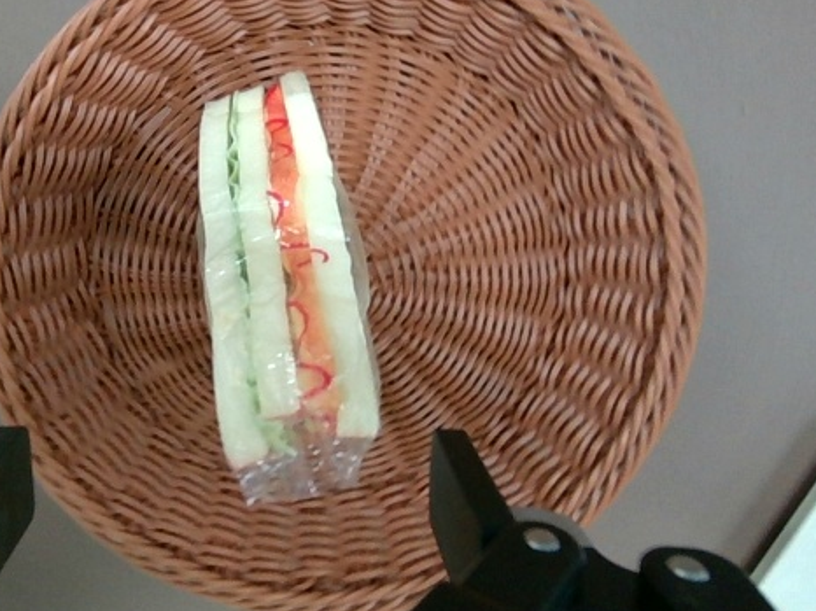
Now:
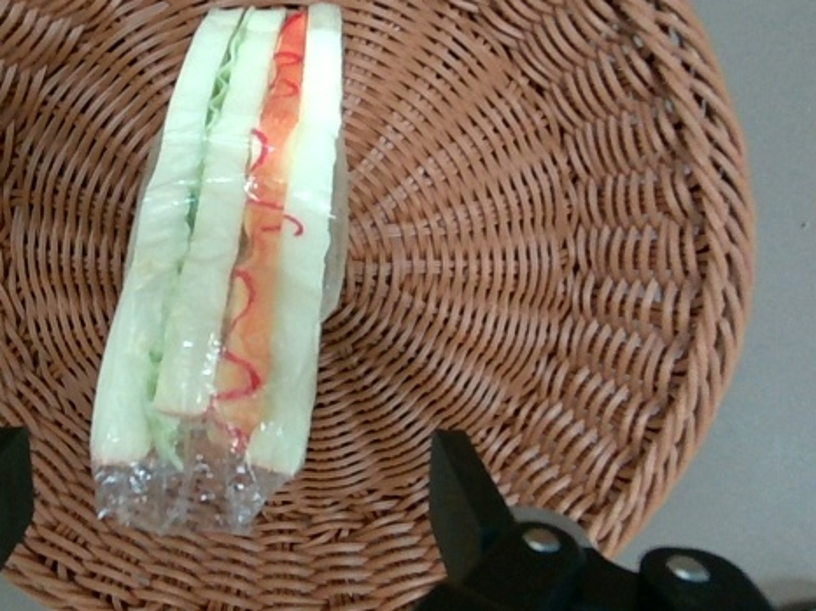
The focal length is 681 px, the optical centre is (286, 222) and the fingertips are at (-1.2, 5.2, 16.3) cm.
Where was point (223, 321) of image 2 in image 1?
[291, 342]
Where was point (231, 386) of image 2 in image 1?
[311, 386]
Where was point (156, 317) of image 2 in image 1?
[243, 354]
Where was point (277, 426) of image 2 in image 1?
[353, 404]
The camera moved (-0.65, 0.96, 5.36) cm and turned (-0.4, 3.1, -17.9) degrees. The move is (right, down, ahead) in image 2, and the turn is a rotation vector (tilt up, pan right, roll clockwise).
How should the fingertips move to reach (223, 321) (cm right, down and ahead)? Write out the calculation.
In image 1: (291, 342)
Lens distortion: small
With the camera's turn undone = (291, 342) rotated by (0.4, -3.1, 17.9) degrees = (218, 327)
Disparity in y = 327 - 321 = 6 px, too small to triangulate
Estimated depth ≈ 15.8 cm
Right of the camera = (x - centre x) · depth / focal length = (223 - 286) · 15.8 / 681 = -1.5 cm
Down from the camera = (y - centre y) · depth / focal length = (321 - 222) · 15.8 / 681 = 2.3 cm
From the fingertips = (right, down, depth) - fingertips = (-1.5, 2.3, 15.8) - (-1.2, 5.2, 16.3) = (-0.3, -2.9, -0.5) cm
Would closing now pinch that exact spot? no
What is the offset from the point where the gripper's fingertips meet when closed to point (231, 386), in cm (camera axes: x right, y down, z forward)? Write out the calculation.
In image 1: (311, 386)
Lens distortion: small
With the camera's turn undone = (311, 386) rotated by (0.4, -3.1, 17.9) degrees = (224, 375)
Disparity in y = 375 - 386 = -11 px
Pixels from centre = 375 - 222 = 153 px
Depth = (focal length · move down - pixels from centre · move ahead) / disparity = (681 · 0.96 - 153 · 5.36) / (-11) = (653.76 - 820.08) / (-11) = -166.32 / (-11) = 15.1 cm
Right of the camera = (x - centre x) · depth / focal length = (231 - 286) · 15.1 / 681 = -1.2 cm
Down from the camera = (y - centre y) · depth / focal length = (386 - 222) · 15.1 / 681 = 3.6 cm
From the fingertips = (right, down, depth) - fingertips = (-1.2, 3.6, 15.1) - (-1.2, 5.2, 16.3) = (0.0, -1.6, -1.2) cm
Would closing now pinch that exact spot? maybe
